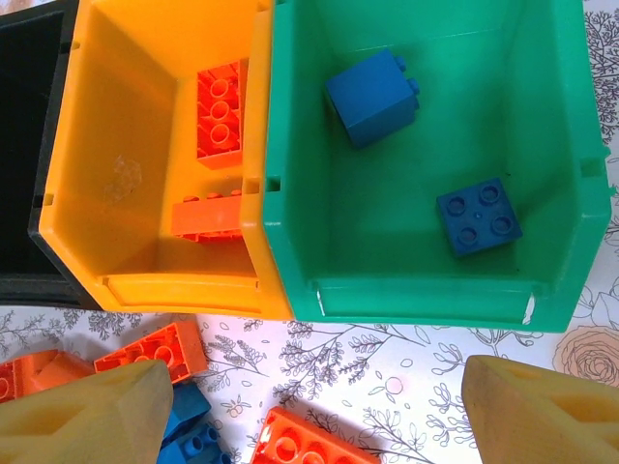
> Please determine whether the orange-yellow bin at (126,174) is closer to the camera than the green bin at (425,290).
A. Yes
B. No
B.
> how far away is the green bin at (425,290) from the orange-yellow bin at (126,174)
A. 31.7 centimetres
B. 10.8 centimetres
C. 18.5 centimetres
D. 6.3 centimetres
C.
> Depth-wise, pixel (287,26) or pixel (485,155): which comes first?
A. pixel (287,26)
B. pixel (485,155)
A.
> Let me know the depth of pixel (62,419).
A. 4.3 centimetres
B. 2.6 centimetres
C. 7.1 centimetres
C.
> Estimate depth: pixel (491,270).
A. 8.0 centimetres
B. 12.5 centimetres
C. 19.4 centimetres
D. 30.2 centimetres
C.
> In this picture, how far from the camera is pixel (397,230)?
A. 12.3 centimetres
B. 21.2 centimetres
B.
> quick check: pixel (508,43) or pixel (158,96) closer to cam?
A. pixel (508,43)
B. pixel (158,96)
A.
